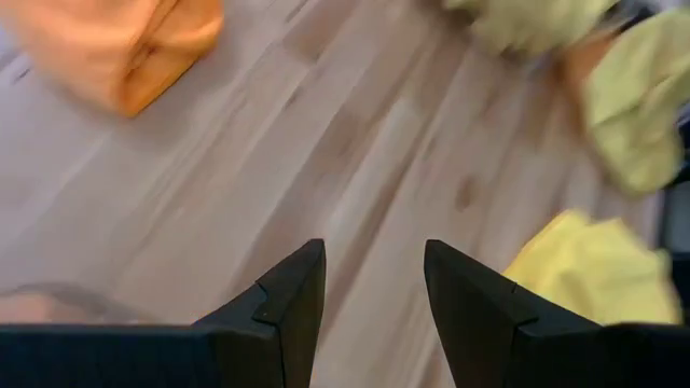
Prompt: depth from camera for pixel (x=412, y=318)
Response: 30.1 centimetres

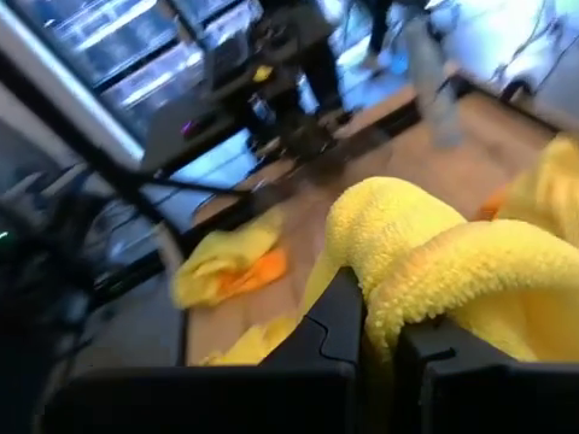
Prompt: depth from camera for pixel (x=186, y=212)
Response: 108.2 centimetres

